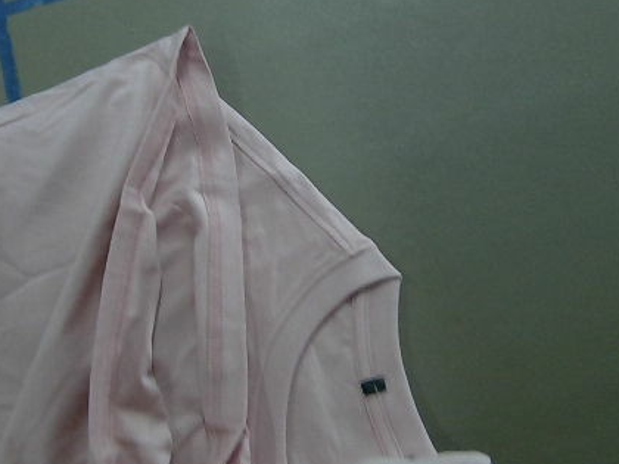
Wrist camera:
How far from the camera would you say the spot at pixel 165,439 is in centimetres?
33.4
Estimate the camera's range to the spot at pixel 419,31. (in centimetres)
40.6
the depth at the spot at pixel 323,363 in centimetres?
34.4
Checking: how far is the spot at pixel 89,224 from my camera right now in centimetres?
36.6
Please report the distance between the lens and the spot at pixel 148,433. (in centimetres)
33.4
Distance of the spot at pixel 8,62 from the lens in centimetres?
40.5
